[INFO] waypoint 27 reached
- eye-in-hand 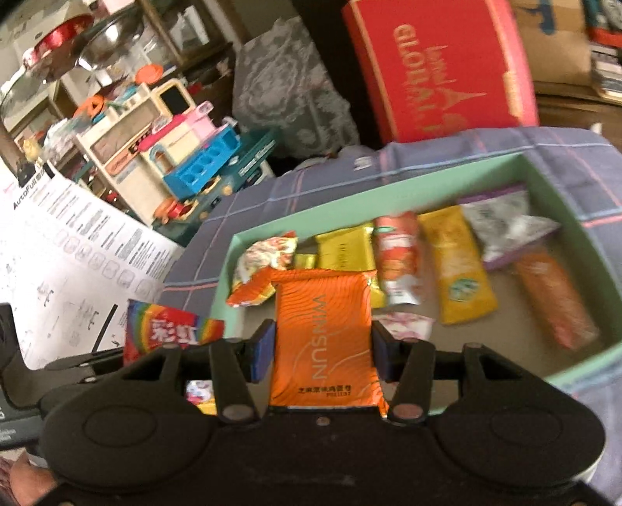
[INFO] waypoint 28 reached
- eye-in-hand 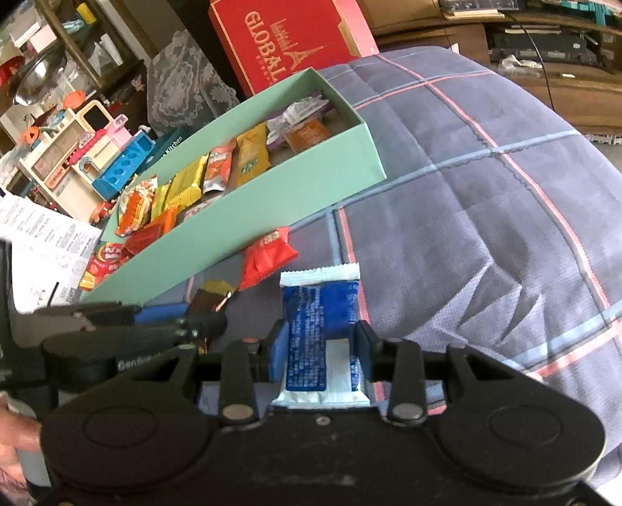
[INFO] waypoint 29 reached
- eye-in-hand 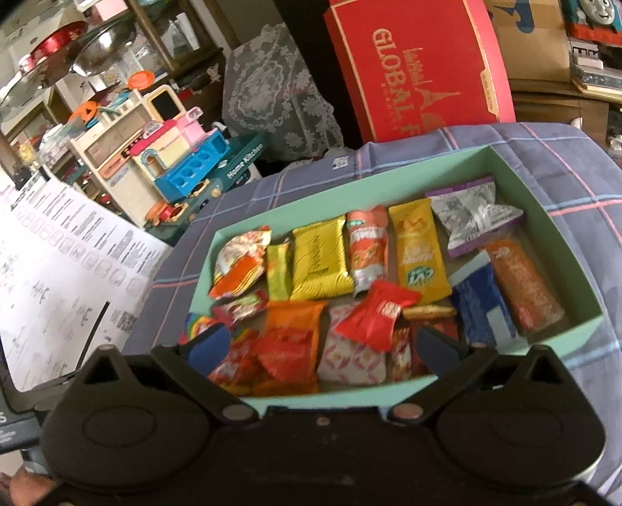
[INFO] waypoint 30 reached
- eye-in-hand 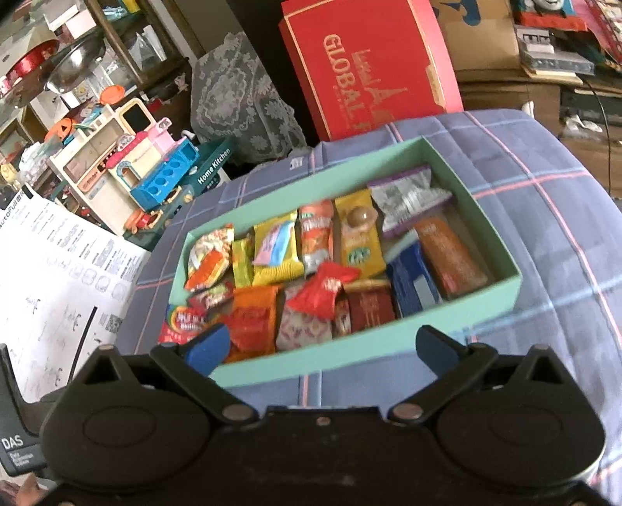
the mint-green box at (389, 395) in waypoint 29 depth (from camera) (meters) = 0.18
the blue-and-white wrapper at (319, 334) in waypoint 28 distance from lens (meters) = 0.14
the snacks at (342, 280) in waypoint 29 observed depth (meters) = 0.29
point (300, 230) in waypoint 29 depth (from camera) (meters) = 0.37
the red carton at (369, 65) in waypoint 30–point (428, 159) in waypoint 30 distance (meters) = 0.32
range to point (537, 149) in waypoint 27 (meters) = 0.32
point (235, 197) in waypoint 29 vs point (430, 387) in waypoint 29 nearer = point (430, 387) in waypoint 29
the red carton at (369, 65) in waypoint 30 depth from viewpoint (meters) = 0.51
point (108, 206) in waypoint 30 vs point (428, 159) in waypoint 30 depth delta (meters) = 0.44
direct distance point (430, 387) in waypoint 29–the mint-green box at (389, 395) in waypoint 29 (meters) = 0.14
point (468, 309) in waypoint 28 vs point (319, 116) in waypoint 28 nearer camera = point (468, 309) in waypoint 28
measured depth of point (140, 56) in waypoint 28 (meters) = 0.99
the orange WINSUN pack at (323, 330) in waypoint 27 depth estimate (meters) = 0.13
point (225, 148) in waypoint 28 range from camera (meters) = 0.40
